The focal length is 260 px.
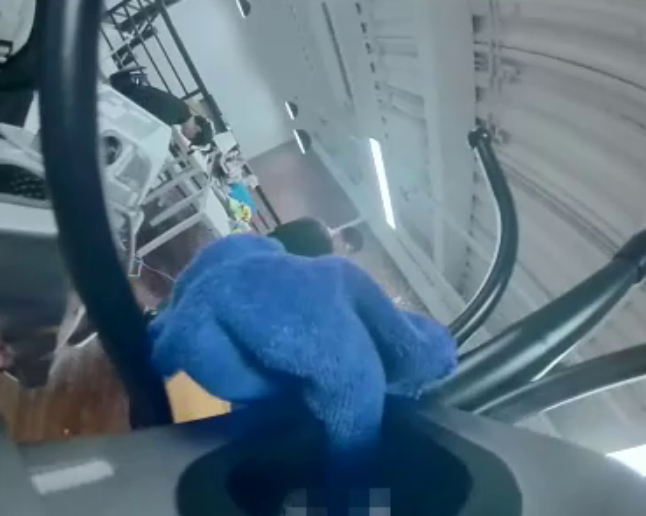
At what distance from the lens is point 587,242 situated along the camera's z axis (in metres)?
1.156

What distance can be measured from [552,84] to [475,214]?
149.8cm

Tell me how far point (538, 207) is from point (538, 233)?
8.71 inches

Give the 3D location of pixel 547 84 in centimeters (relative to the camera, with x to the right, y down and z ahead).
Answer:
(119.5, -98.3, 99.7)

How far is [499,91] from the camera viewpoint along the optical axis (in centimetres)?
135.6

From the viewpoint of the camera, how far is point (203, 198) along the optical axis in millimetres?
2335

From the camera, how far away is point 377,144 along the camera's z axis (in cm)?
250.4

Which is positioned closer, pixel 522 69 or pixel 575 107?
pixel 575 107

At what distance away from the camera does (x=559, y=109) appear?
0.998m

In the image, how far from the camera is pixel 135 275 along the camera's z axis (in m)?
2.051

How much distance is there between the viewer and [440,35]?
1301 mm

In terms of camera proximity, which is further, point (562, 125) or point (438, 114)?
point (438, 114)

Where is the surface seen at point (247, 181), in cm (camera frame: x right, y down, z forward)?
(-102.9, -103.8, 350.8)

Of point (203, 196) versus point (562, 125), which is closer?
point (562, 125)

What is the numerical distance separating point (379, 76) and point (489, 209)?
219.9 cm

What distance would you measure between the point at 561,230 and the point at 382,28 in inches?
104.13

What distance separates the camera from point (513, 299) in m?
2.216

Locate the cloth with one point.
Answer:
[291, 326]
